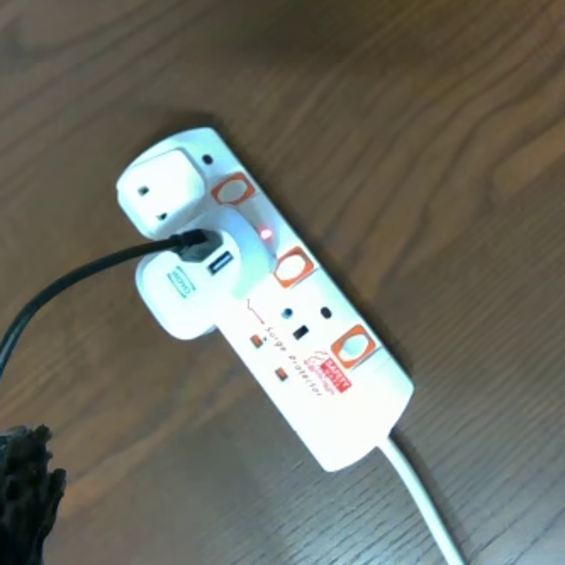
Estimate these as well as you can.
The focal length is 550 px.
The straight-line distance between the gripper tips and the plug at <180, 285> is 19.3 cm.
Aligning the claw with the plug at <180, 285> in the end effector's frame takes 6.2 cm to the left and 5.7 cm down.
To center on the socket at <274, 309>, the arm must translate left.
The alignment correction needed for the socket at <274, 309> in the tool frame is 1.7 cm to the left and 8.0 cm down.
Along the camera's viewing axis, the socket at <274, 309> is 30.1 cm out.
